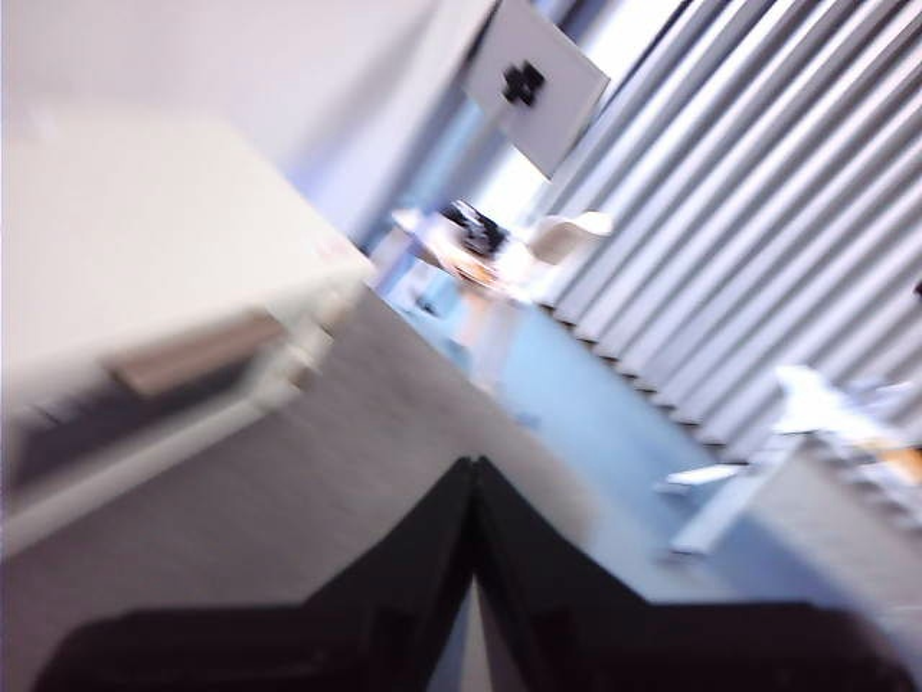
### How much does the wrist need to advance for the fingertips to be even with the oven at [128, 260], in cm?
Roughly 30.1cm.

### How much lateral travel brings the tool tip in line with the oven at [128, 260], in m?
Approximately 0.216m left.

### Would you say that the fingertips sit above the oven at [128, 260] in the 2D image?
No.

